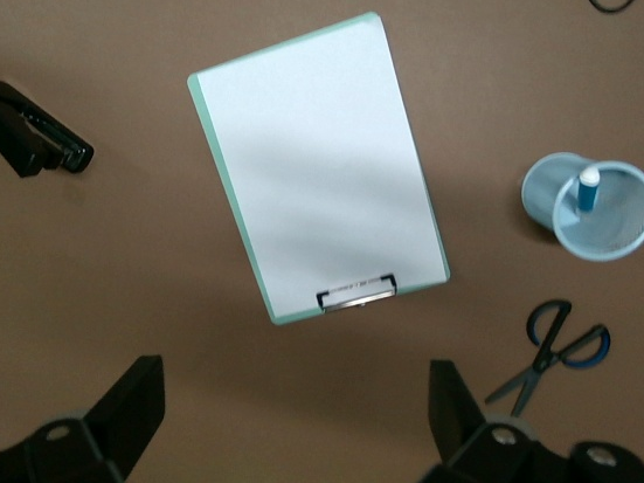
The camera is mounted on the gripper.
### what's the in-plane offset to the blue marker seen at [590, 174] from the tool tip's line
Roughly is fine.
Right by 23 centimeters and up by 6 centimeters

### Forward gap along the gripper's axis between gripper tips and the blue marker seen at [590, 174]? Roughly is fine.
Approximately 22 centimeters

